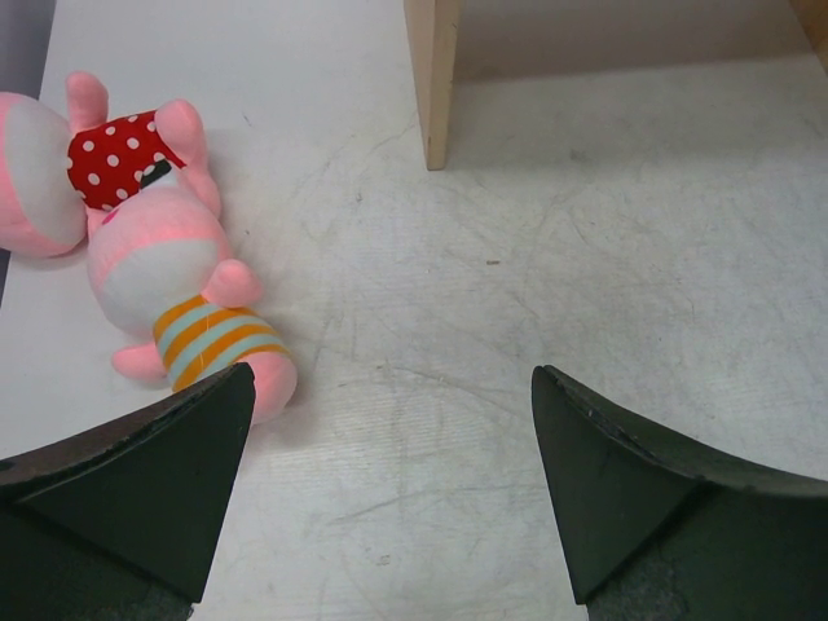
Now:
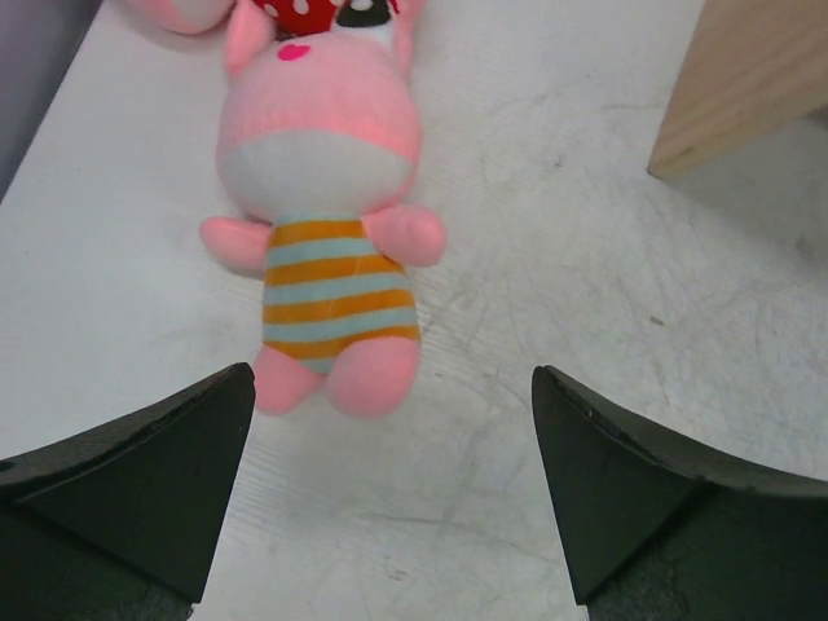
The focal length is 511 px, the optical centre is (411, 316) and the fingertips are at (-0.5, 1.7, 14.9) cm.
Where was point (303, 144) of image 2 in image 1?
[133, 263]
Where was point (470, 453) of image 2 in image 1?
[395, 432]
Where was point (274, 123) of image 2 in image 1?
[111, 261]
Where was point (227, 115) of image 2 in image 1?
[88, 276]
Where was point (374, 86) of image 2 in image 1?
[165, 207]
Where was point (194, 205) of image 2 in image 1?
[104, 348]
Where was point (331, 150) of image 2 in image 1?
[152, 257]
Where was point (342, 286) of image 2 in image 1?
[202, 340]
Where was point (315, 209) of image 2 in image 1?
[166, 301]
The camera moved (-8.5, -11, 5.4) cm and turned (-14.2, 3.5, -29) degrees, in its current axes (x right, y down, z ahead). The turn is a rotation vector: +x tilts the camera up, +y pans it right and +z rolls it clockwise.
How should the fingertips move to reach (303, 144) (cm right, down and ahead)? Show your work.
Same point in image 1: (133, 263)
Lens distortion: small
With the camera's turn undone = (133, 263) rotated by (14.2, -3.5, 29) degrees = (166, -29)
Disparity in y = -29 - 144 = -173 px
Pixels from centre = -29 - 316 = -345 px
Depth = (focal length * move down - pixels from centre * move ahead) / disparity = (511 * (-11) - (-345) * 5.4) / (-173) = (-5621 - (-1863)) / (-173) = -3758 / (-173) = 21.7 cm
Right of the camera = (x - centre x) * depth / focal length = (303 - 411) * 21.7 / 511 = -4.6 cm
Down from the camera = (y - centre y) * depth / focal length = (144 - 316) * 21.7 / 511 = -7.3 cm
From the fingertips = (right, down, depth) - fingertips = (-4.6, -7.3, 21.7) - (-0.5, 1.7, 14.9) = (-4.1, -9.0, 6.8) cm
Between the fingers? no
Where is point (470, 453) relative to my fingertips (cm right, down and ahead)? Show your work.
Same point in image 1: (395, 432)
Lens distortion: small
With the camera's turn undone = (395, 432) rotated by (14.2, -3.5, 29) degrees = (343, 279)
Disparity in y = 279 - 453 = -174 px
Pixels from centre = 279 - 316 = -37 px
Depth = (focal length * move down - pixels from centre * move ahead) / disparity = (511 * (-11) - (-37) * 5.4) / (-174) = (-5621 - (-199.8)) / (-174) = -5421.2 / (-174) = 31.2 cm
Right of the camera = (x - centre x) * depth / focal length = (470 - 411) * 31.2 / 511 = 3.6 cm
Down from the camera = (y - centre y) * depth / focal length = (453 - 316) * 31.2 / 511 = 8.4 cm
From the fingertips = (right, down, depth) - fingertips = (3.6, 8.4, 31.2) - (-0.5, 1.7, 14.9) = (4.1, 6.7, 16.3) cm
Between the fingers? no
